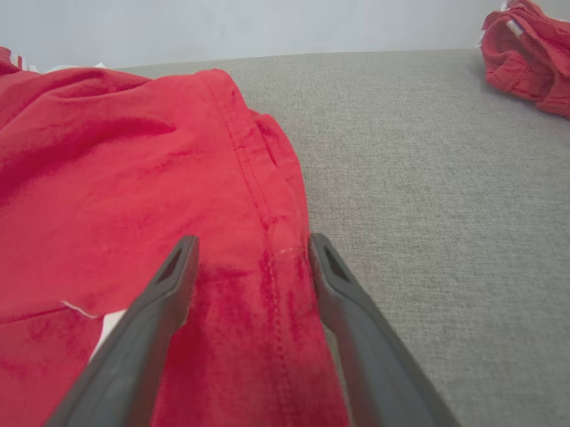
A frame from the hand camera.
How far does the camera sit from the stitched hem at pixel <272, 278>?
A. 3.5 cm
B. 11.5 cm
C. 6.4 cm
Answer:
B
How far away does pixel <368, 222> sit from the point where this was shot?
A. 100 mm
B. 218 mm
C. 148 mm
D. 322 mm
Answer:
C
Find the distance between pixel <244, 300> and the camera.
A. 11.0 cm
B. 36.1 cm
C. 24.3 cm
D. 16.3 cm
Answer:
A
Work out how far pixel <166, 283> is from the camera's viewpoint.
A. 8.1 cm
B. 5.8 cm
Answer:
A
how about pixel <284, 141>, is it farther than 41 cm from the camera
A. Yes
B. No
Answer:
B
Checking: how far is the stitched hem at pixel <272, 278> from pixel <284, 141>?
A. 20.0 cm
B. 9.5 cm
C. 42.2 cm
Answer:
B
